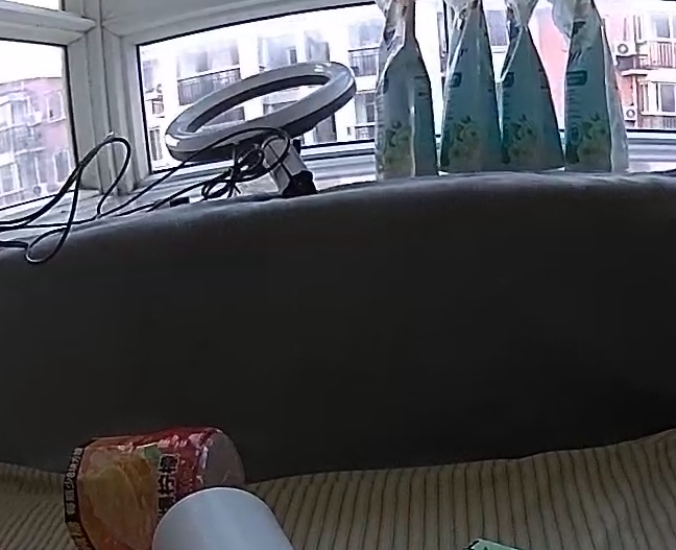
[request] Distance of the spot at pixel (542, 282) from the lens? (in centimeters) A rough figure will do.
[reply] 44
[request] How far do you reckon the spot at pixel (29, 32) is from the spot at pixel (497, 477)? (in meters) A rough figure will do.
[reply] 1.09
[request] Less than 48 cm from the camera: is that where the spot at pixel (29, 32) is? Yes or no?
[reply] No
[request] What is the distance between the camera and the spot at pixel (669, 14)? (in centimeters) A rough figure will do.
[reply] 109
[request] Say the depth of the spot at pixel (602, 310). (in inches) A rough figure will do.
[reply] 17
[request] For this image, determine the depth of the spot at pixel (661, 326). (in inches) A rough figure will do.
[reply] 17
